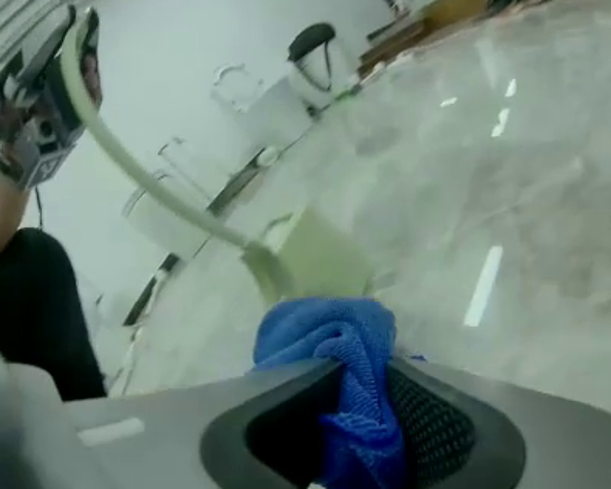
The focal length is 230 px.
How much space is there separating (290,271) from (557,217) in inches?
9.33

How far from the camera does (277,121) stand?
4.940 feet

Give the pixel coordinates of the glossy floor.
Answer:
(600, 164)

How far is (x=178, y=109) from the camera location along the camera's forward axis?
1.850m

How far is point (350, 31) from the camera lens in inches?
93.65

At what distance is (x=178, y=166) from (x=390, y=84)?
1785 millimetres

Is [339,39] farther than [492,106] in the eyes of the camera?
Yes

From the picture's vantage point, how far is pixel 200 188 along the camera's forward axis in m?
2.038

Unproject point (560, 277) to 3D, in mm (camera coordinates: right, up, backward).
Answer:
(174, -25, -100)

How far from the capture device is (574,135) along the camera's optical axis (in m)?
0.129

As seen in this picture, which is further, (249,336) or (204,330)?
(204,330)

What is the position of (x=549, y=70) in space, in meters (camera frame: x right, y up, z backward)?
(0.402, 0.319, -0.201)

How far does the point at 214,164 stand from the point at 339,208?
6.481 feet

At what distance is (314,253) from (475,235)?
0.153 meters

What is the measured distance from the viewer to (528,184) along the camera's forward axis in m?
0.156

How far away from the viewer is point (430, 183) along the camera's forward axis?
0.271 m

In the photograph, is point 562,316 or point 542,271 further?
point 542,271

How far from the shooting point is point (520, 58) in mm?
288
